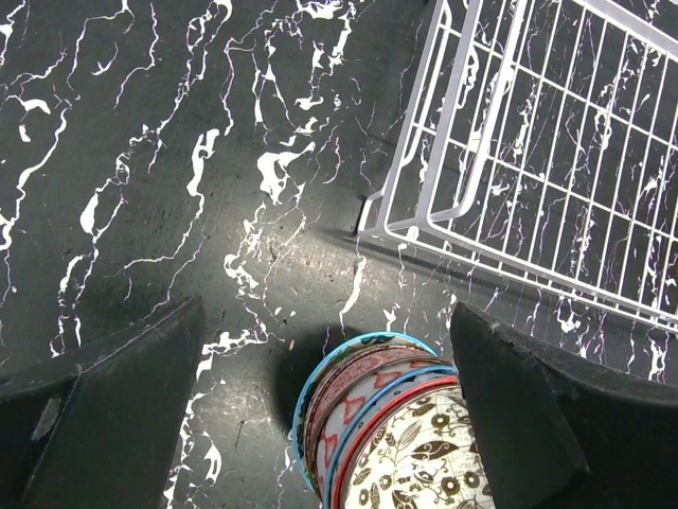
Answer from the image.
Looking at the surface at [610, 321] and the surface at [70, 457], the camera sits closer to the surface at [70, 457].
Measured from the camera, the surface at [552, 167] is 0.402 meters away.
The z-distance from the camera to the surface at [171, 123] is 0.296 meters.
The estimated depth of the surface at [78, 356] from the camera is 0.092 meters.
The range from the camera to the surface at [596, 22] is 0.425 meters.
Looking through the camera, the surface at [493, 290] is about 0.377 meters away.
